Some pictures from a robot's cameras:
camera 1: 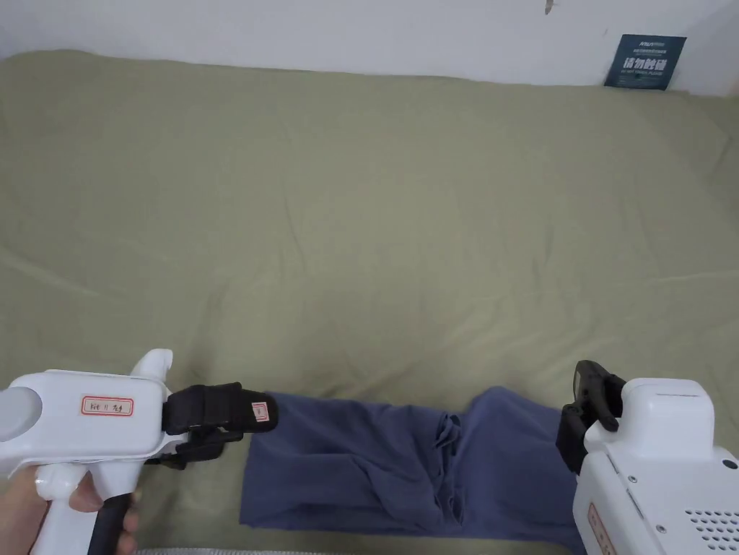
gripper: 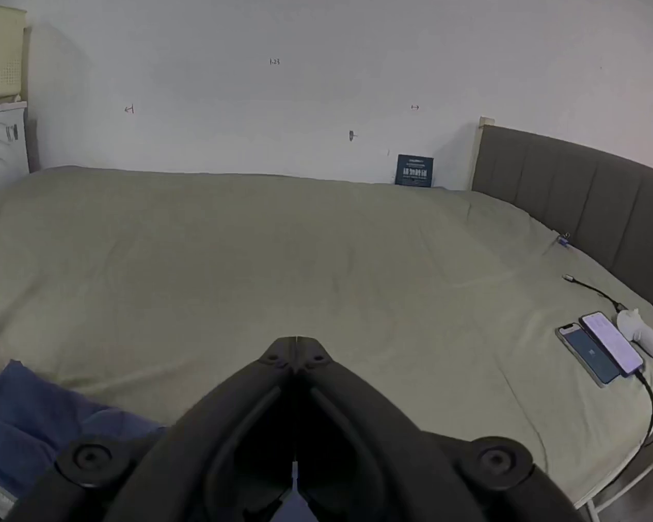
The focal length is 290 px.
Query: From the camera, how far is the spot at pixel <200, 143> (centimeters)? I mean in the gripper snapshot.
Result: 107 cm
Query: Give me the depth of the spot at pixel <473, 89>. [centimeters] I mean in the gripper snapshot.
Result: 108 cm
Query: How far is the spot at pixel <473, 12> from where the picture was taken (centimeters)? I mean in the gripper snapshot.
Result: 89 cm
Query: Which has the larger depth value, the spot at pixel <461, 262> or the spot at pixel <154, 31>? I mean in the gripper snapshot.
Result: The spot at pixel <154, 31>
